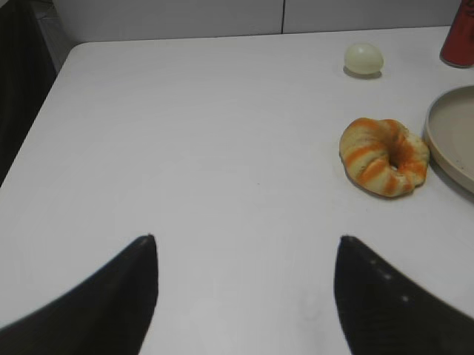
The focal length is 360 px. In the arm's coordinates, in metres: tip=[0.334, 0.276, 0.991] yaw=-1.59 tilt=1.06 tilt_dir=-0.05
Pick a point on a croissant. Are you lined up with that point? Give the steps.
Croissant: at (384, 155)
Spot straight below the gripper: below the picture
Gap right in the picture ~ 0.177 m
Gap up in the picture ~ 0.235 m
Picture right, in the arm's axes = (cos(yaw), sin(yaw)) = (cos(-1.59), sin(-1.59)) = (-0.019, -1.000)
Picture up, in the arm's axes = (-sin(yaw), cos(yaw)) = (1.000, -0.019)
Move = gap right * picture right + gap up * picture up = 0.177 * (-0.019, -1.000) + 0.235 * (1.000, -0.019) = (0.232, -0.181) m
Target = tip + move = (0.334, 0.276) + (0.232, -0.181) = (0.566, 0.095) m
Distance to move = sqrt(0.232**2 + (-0.181)**2) = 0.294 m
Lined up (within 0.02 m)? 0.294 >= 0.02, so no
